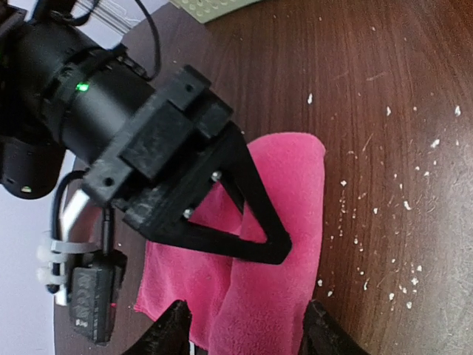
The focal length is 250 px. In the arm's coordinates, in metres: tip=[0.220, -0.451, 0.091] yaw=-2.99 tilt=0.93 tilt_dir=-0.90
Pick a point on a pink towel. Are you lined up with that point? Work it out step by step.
Pink towel: at (247, 306)
Going straight down, the gripper lands at: (293, 300)
Offset right in the picture ≈ -0.024 m
Offset up in the picture ≈ -0.003 m
Picture right, in the arm's axes = (cos(yaw), sin(yaw)) = (cos(-2.99), sin(-2.99)) = (-0.989, -0.151)
Picture up, in the arm's axes = (-sin(yaw), cos(yaw)) = (0.151, -0.989)
Move = offset right × picture right + offset up × picture up = -0.024 × (-0.989, -0.151) + (-0.003) × (0.151, -0.989) = (0.023, 0.007) m
New position = tip + move = (0.220, -0.451) + (0.023, 0.007) = (0.243, -0.444) m
Length of the move = √(0.023² + 0.007²) = 0.024 m
Lined up (within 0.02 m)? 0.024 ≥ 0.02, so no
